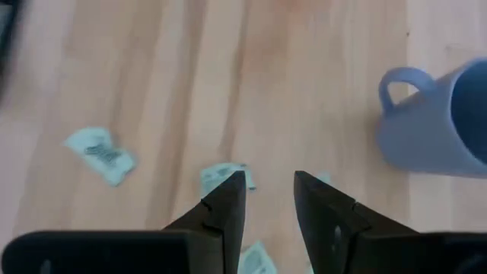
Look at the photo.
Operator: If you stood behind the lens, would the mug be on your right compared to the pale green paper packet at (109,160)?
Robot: Yes
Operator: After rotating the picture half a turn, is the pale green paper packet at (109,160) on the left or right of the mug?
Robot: Right
